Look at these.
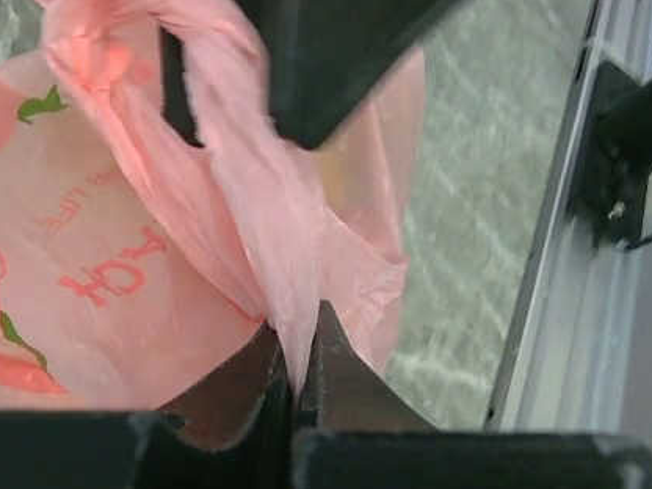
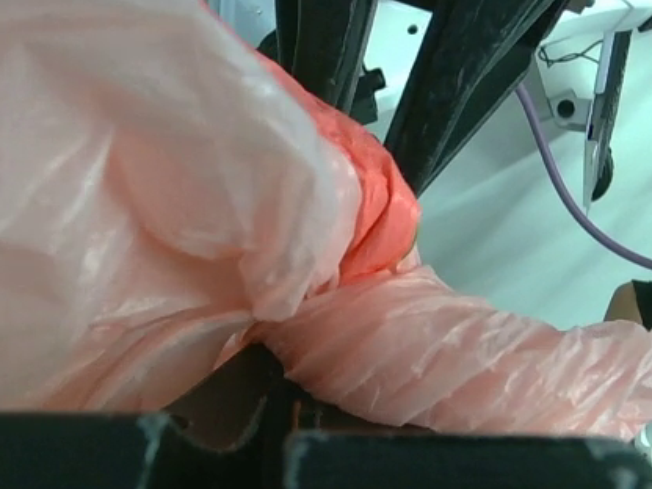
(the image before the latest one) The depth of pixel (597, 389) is 41.8 cm.
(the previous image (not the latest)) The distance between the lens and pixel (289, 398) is 9.0 cm.
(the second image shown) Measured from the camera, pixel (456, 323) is 9.3 cm away.
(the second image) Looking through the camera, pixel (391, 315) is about 9.3 cm away.
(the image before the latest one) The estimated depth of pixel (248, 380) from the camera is 9.3 cm.
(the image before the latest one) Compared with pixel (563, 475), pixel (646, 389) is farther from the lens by 40.6 cm.
